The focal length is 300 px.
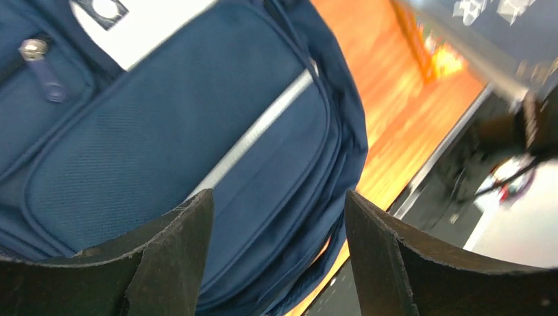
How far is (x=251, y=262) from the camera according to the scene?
0.804 feet

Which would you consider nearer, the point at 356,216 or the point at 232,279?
the point at 356,216

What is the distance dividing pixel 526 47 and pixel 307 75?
0.518 feet

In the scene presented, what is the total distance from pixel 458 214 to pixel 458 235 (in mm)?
28

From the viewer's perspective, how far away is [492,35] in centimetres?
18.7

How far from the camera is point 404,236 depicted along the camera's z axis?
8.8 centimetres

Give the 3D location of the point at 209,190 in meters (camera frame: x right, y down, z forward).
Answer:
(-0.033, 0.016, 0.142)

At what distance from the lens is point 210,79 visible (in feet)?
0.808

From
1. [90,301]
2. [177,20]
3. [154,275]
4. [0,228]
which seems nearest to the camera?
[90,301]

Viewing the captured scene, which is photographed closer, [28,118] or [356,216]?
[356,216]

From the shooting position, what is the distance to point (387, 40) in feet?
1.341

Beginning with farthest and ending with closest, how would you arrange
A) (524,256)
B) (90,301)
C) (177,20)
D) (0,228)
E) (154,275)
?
1. (524,256)
2. (177,20)
3. (0,228)
4. (154,275)
5. (90,301)

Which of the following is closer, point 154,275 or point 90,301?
point 90,301

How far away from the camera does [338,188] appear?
275 millimetres

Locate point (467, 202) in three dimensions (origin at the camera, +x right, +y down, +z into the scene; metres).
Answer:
(0.262, 0.062, 0.405)

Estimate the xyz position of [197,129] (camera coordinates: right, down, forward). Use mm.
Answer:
(-66, -23, 240)

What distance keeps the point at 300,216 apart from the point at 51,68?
8.49 inches

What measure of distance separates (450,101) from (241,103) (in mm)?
339

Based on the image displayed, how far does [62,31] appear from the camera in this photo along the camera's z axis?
0.678 feet

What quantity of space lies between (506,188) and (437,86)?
0.616 ft

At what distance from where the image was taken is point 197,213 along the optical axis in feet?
0.382

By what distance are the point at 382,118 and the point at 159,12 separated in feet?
0.922

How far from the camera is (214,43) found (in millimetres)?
248
